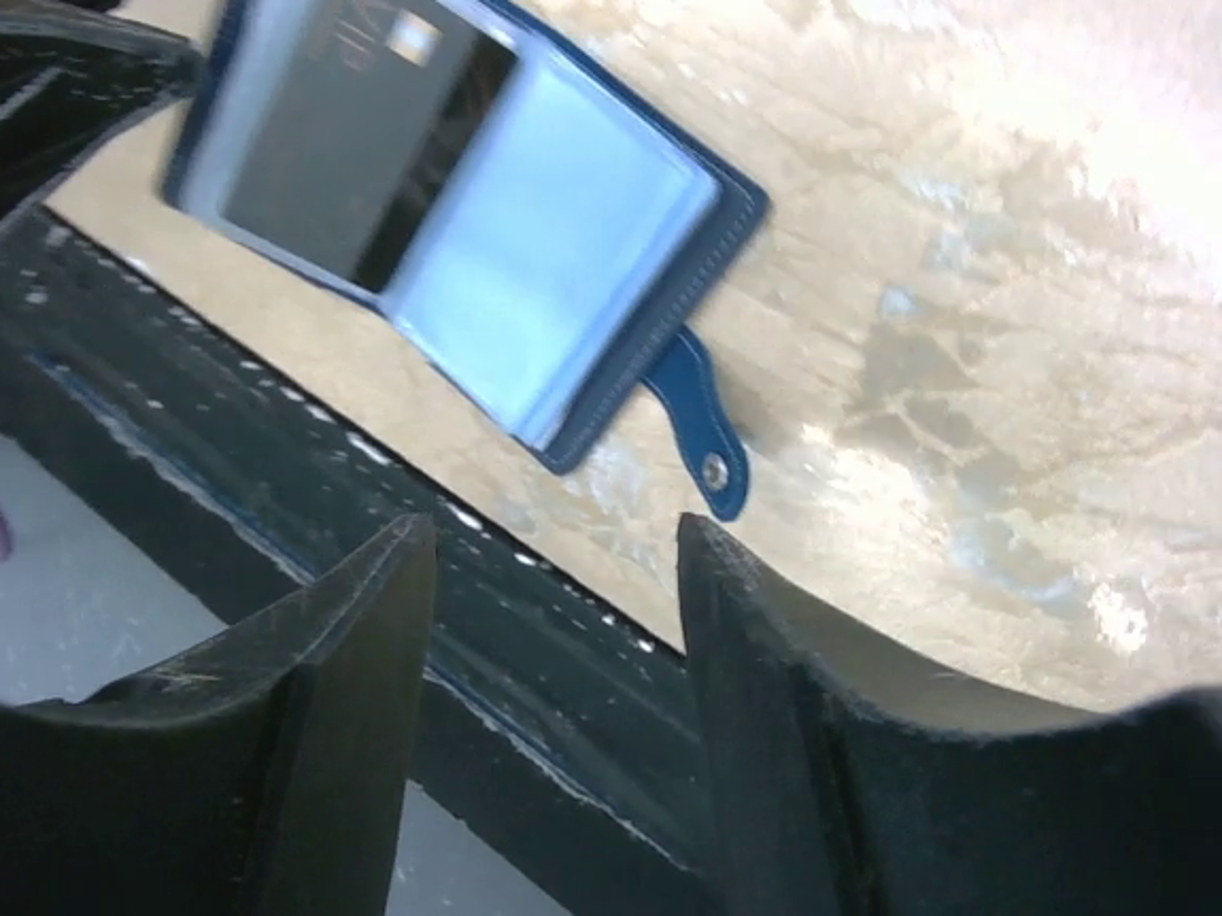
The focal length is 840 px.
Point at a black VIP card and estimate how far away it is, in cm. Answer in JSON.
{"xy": [387, 86], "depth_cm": 23.0}
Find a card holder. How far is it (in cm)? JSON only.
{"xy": [398, 134], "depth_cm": 23.7}
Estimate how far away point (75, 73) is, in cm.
18.0
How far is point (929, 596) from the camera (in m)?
0.222
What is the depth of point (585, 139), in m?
0.220
